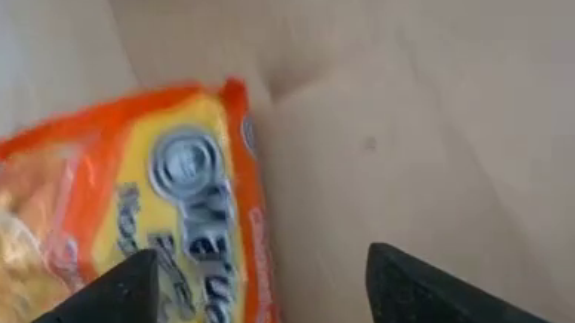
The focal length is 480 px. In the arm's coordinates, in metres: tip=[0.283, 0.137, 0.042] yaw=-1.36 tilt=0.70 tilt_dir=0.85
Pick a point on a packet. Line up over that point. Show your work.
Packet: pixel (197, 255)
Going straight down, the gripper lands at: (321, 272)
Offset right in the picture ≈ -0.029 m
Offset up in the picture ≈ 0.005 m
Picture right, in the arm's axes = (cos(yaw), sin(yaw)) = (cos(-1.36), sin(-1.36)) = (0.209, -0.978)
Picture up, in the arm's axes = (-sin(yaw), cos(yaw)) = (0.978, 0.209)
Move = offset right · picture right + offset up · picture up = -0.029 · (0.209, -0.978) + 0.005 · (0.978, 0.209) = (-0.001, 0.029) m
Target = tip + move = (0.283, 0.137) + (-0.001, 0.029) = (0.282, 0.166) m
Distance to move = √((-0.001)² + 0.029²) = 0.029 m
Lined up to begin with (within 0.02 m)? 0.029 ≥ 0.02, so no
